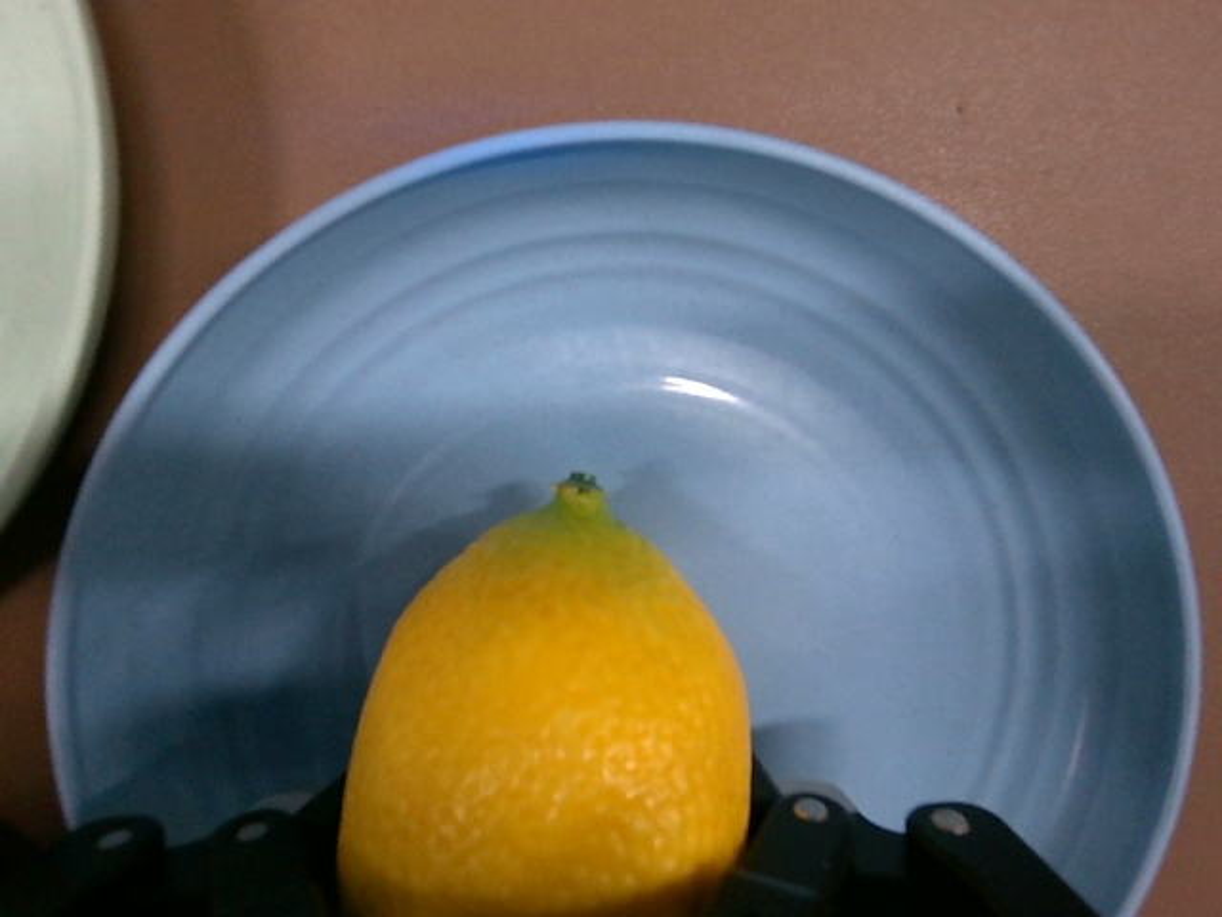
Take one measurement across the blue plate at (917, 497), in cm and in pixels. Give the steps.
True size ≈ 17.6 cm
Opposite edges: (96, 455), (1186, 545)
Apparent size = √((1186 − 96)² + (545 − 455)²) = 1094 px
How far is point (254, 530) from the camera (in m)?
0.131
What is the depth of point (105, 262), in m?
0.113
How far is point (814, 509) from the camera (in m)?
0.136
